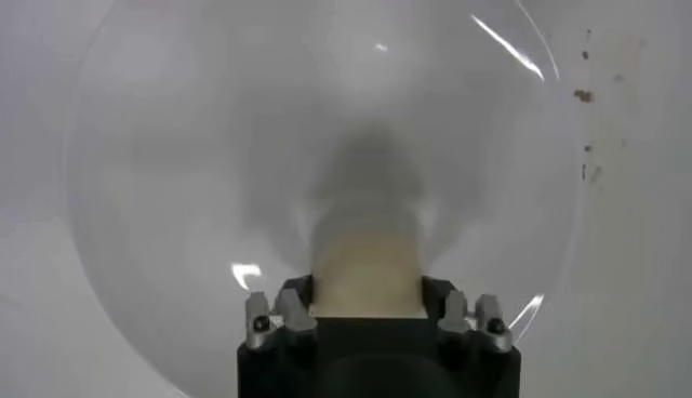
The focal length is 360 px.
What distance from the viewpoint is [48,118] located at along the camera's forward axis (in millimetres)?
219

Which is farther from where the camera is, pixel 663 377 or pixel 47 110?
pixel 663 377

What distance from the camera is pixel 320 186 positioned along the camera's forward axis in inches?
9.17

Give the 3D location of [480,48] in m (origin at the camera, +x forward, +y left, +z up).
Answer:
(0.235, -0.086, 0.102)

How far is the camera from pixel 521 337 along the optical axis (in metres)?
0.252

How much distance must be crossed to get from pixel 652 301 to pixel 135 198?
36.6cm

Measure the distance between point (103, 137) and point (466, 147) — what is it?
22.3 cm

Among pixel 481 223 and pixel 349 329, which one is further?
pixel 481 223

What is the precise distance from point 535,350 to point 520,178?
0.124 meters

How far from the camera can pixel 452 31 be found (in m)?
0.234

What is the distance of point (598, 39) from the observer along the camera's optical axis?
0.842 ft

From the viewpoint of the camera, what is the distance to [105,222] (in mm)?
204

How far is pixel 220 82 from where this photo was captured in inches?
8.71

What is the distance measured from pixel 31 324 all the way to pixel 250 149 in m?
0.172

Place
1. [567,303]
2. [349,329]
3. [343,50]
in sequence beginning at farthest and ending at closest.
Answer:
1. [567,303]
2. [343,50]
3. [349,329]

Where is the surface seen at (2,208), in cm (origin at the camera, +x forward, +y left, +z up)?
(21.7, 21.1, -0.3)

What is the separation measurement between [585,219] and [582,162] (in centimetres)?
4.1

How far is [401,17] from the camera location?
23.1 centimetres

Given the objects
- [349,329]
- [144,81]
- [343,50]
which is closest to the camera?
[349,329]

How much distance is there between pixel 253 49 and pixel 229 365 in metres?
0.197

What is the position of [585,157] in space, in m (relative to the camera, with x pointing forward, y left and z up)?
(0.258, -0.171, 0.033)

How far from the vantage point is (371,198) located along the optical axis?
9.27 inches

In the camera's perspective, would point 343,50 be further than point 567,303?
No
